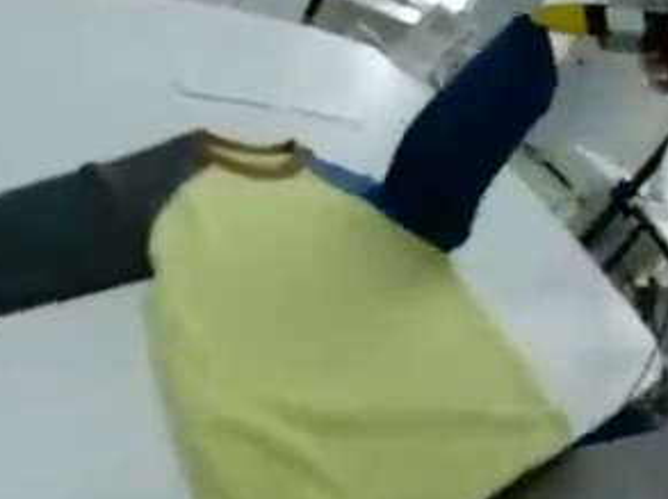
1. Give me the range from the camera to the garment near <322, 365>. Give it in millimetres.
approximately 343mm
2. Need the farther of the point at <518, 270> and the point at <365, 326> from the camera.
the point at <518, 270>
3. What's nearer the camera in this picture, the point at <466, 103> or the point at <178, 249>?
the point at <178, 249>
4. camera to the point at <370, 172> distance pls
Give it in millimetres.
approximately 650mm
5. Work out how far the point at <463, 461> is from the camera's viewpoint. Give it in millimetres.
approximately 335mm
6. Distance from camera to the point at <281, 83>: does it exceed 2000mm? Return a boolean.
false
